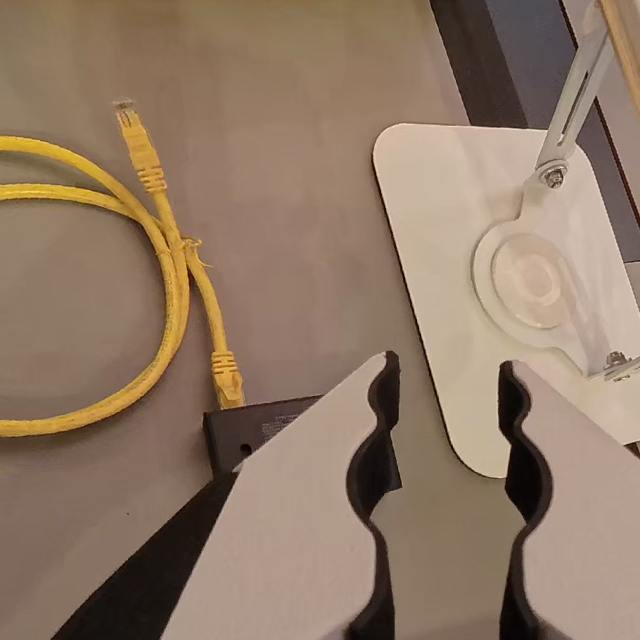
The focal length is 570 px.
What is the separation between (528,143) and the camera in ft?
1.30

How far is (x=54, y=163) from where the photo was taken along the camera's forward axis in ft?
1.06

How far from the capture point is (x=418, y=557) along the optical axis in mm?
276

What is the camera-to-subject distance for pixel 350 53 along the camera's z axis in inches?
15.49

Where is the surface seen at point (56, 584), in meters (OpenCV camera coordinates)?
(-0.106, 0.113, 0.249)

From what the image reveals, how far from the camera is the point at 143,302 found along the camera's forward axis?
30.5cm

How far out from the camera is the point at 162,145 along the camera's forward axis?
340 mm

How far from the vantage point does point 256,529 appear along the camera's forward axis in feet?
0.27

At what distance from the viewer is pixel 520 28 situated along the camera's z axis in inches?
17.36

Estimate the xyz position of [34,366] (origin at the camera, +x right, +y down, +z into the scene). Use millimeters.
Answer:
(-120, 26, 284)

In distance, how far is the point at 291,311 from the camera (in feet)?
1.04
